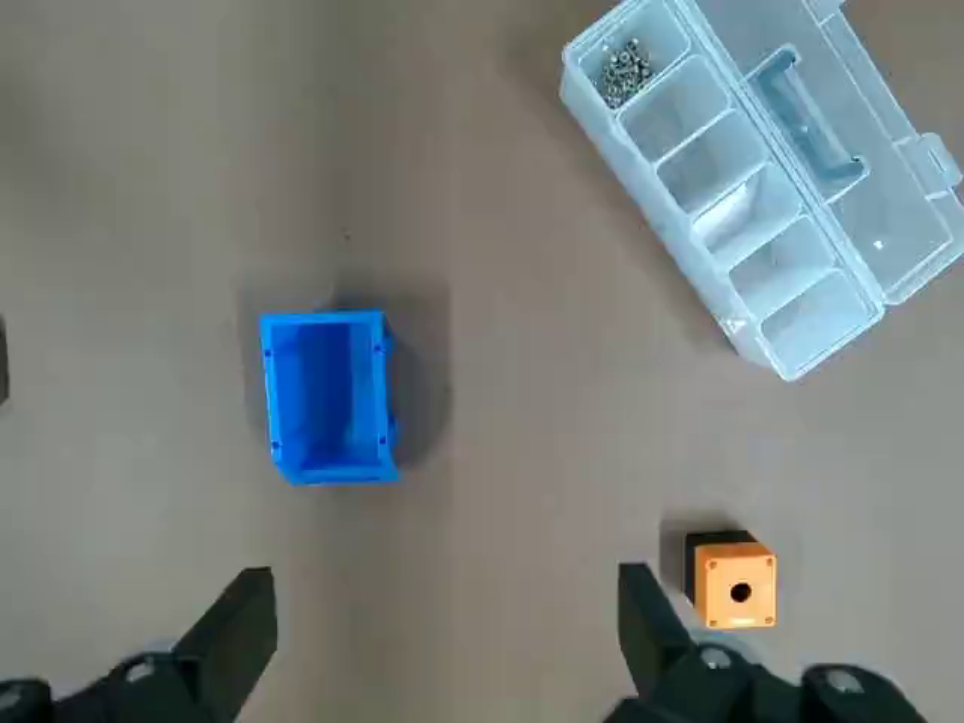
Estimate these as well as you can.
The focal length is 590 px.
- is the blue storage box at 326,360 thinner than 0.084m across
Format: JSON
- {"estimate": false}
